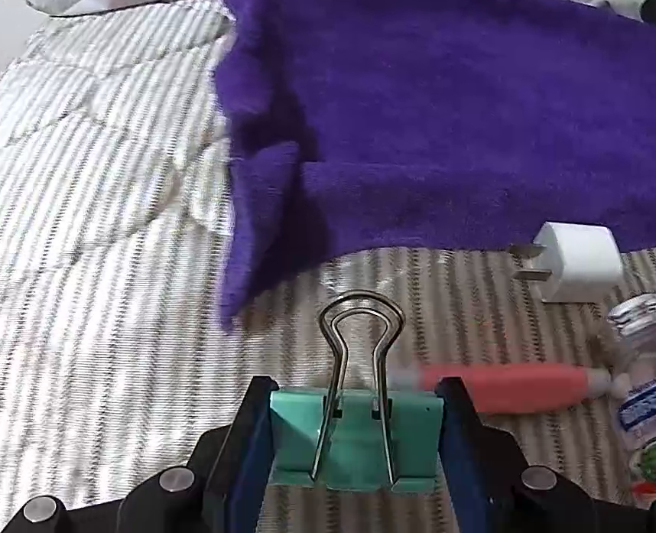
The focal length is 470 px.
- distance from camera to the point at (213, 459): 3.2 inches
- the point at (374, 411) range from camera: 4.1 inches
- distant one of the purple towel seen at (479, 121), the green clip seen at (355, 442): the purple towel
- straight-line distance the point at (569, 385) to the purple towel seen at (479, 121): 5.9 inches
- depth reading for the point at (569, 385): 5.6 inches
